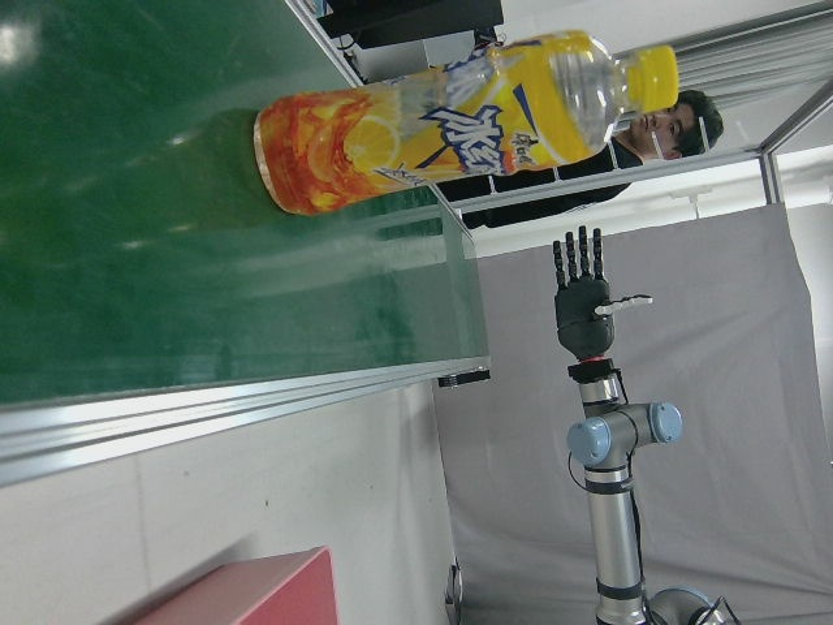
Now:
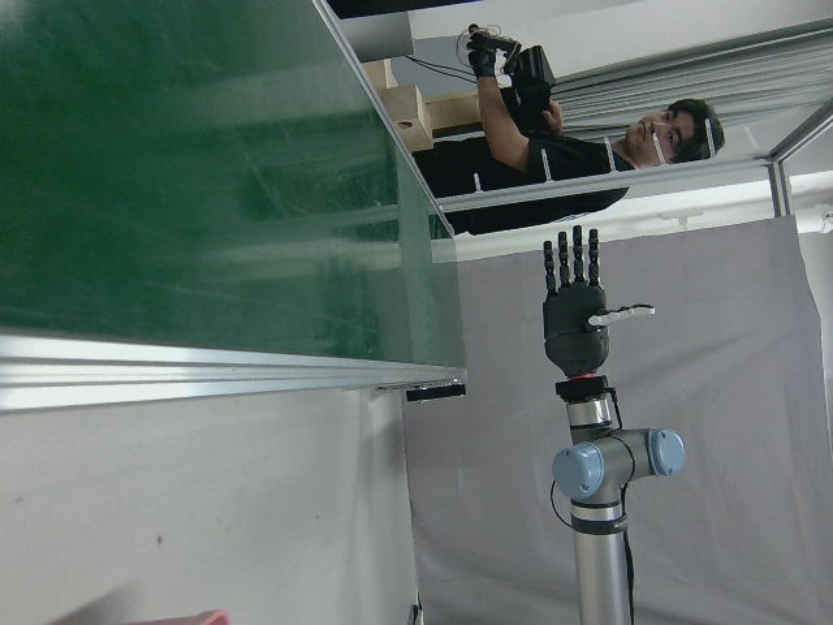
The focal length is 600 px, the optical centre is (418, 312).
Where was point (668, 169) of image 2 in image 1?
[665, 165]
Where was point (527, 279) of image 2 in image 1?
[541, 271]
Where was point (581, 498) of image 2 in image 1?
[592, 464]
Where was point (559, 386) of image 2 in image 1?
[571, 369]
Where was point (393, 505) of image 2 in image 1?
[430, 478]
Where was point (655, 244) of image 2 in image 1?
[657, 234]
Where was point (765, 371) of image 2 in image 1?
[761, 346]
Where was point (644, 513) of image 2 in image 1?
[655, 477]
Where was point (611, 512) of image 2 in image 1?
[618, 475]
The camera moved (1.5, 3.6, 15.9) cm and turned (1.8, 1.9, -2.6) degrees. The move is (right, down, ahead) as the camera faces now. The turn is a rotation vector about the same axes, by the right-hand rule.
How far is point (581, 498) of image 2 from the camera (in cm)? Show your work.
Same point in image 1: (592, 464)
Lens distortion: small
With the camera's turn undone = (592, 464) rotated by (-1.8, -1.9, 2.6) degrees = (565, 490)
Parallax in x = 565 - 581 = -16 px
Pixels from centre = 565 - 418 = 147 px
Depth = (focal length · move right - pixels from centre · move ahead) / parallax = (600 · 1.5 - 147 · 15.9) / (-16) = (900 - 2337.3) / (-16) = -1437.3 / (-16) = 89.8 cm
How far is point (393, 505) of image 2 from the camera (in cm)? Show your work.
Same point in image 1: (430, 478)
Lens distortion: small
With the camera's turn undone = (430, 478) rotated by (-1.8, -1.9, 2.6) degrees = (402, 498)
Parallax in x = 402 - 393 = 9 px, too small to triangulate
Depth ≈ 129.4 cm
